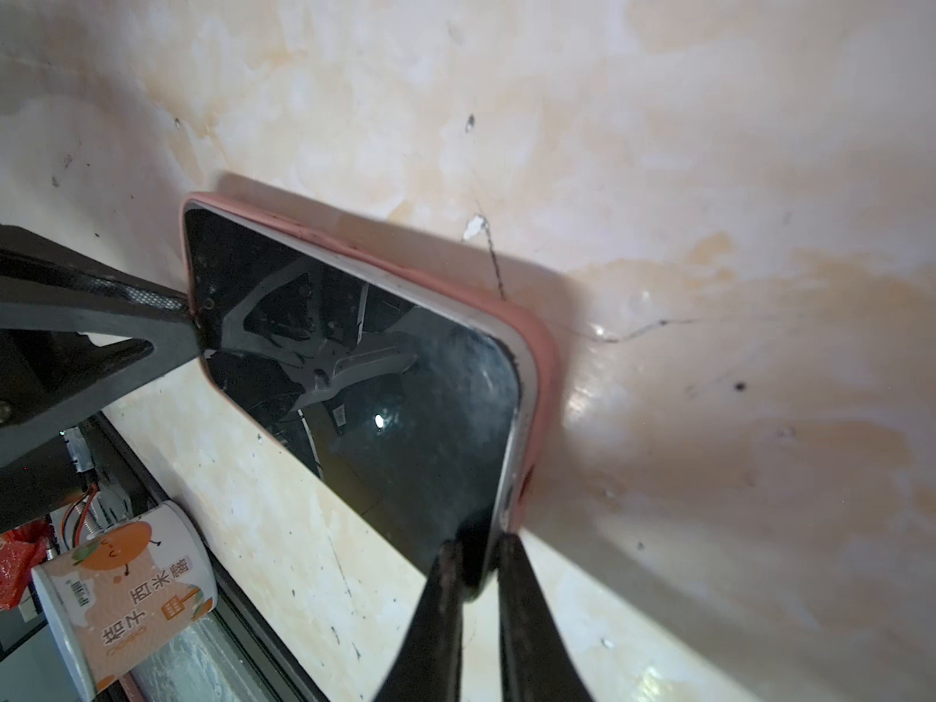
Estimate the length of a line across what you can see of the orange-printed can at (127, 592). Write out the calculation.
Actual size ≈ 6.8 cm
Endpoints: (99, 536), (156, 649)
Size in the image = √((156 − 99)² + (649 − 536)²) = 127 px
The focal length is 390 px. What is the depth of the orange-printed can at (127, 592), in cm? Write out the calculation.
Distance = focal length × actual size / size in the image = 390 × 6.8 / 127 = 20.9 cm
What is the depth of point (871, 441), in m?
0.062
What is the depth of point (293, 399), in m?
0.126
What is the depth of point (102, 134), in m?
0.195
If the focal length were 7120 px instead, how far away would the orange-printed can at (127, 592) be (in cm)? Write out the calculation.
Distance = focal length × actual size / size in the image = 7120 × 6.8 / 127 = 381.2 cm
